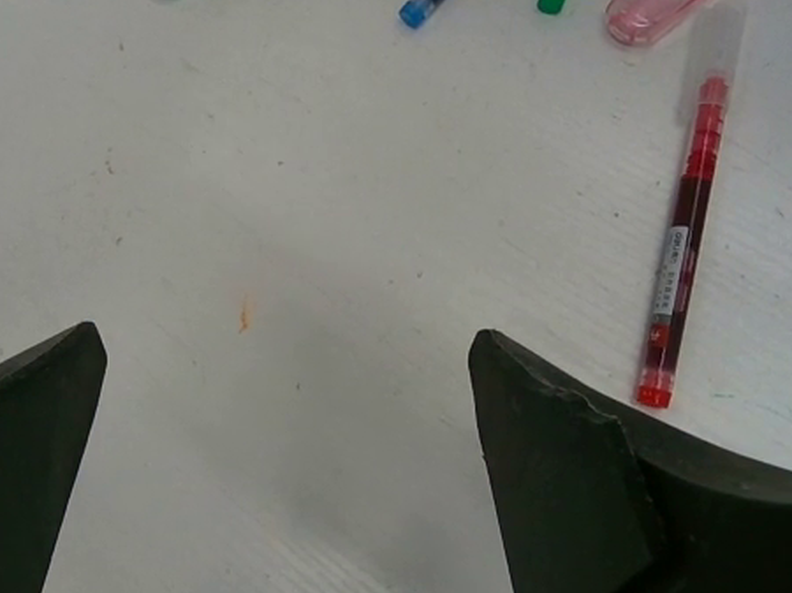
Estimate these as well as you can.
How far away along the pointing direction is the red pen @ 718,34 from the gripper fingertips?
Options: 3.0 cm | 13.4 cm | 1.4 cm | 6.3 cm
13.4 cm
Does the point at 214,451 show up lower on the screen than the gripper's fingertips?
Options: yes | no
yes
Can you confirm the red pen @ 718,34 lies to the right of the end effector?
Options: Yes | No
Yes
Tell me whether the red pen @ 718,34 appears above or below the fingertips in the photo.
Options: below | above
above
